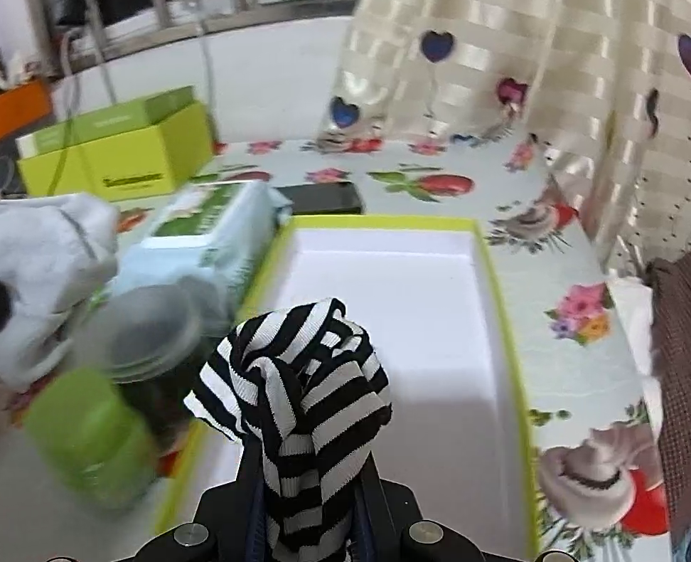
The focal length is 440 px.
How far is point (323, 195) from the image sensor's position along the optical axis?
457mm

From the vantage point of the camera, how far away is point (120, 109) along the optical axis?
471 millimetres

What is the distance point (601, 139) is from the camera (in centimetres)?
51.5

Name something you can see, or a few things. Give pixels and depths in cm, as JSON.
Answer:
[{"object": "white tray", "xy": [417, 287], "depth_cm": 32.3}, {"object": "striped sock", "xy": [295, 394], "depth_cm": 10.8}]

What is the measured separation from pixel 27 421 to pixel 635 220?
0.751 metres

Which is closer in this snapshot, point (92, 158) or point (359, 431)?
point (359, 431)

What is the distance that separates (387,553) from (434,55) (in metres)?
0.552

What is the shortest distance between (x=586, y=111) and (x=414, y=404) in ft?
1.658

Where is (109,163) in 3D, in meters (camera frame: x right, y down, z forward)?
(-0.307, -0.166, 0.508)

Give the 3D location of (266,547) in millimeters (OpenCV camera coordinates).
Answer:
(-18, 64, 90)

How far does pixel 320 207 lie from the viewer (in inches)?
17.03

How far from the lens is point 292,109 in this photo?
628 millimetres

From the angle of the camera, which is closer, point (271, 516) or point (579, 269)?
point (271, 516)

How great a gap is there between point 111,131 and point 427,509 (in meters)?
0.545

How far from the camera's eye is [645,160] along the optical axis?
1.714 ft

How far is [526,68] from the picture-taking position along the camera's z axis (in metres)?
0.484

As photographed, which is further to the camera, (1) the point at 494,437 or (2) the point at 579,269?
(2) the point at 579,269

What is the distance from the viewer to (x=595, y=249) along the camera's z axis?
560 mm
